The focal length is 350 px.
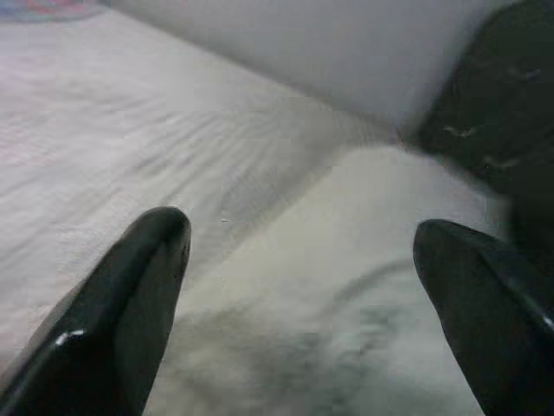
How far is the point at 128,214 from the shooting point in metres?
0.47

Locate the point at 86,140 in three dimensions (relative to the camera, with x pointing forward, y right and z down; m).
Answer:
(0.567, -0.317, -0.106)

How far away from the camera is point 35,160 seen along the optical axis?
1.618 feet

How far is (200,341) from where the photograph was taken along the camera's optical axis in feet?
1.09

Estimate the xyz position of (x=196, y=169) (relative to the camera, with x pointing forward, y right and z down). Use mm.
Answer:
(609, -147, -64)

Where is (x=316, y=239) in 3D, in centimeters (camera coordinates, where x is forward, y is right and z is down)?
(35.0, 3.4, 3.2)

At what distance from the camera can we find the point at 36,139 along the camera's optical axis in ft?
1.74

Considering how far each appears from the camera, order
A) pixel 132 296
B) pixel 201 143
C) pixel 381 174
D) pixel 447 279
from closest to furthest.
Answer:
pixel 132 296, pixel 447 279, pixel 381 174, pixel 201 143

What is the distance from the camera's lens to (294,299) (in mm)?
305

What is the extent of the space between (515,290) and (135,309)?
0.07 metres

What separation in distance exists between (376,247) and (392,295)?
5.1cm

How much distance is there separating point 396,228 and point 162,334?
0.32 metres

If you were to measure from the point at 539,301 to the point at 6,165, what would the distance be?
1.914 feet

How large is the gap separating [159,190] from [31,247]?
0.18m

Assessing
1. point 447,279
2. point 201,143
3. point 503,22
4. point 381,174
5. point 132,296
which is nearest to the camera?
point 132,296

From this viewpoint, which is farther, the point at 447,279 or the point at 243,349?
the point at 243,349

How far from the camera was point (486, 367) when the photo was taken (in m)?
0.07

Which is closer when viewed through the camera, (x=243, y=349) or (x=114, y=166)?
(x=243, y=349)

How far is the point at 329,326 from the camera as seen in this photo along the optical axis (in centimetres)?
29.1

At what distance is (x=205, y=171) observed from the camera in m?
0.61

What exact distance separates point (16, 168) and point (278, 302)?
0.41 m

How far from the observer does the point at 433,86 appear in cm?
86.4
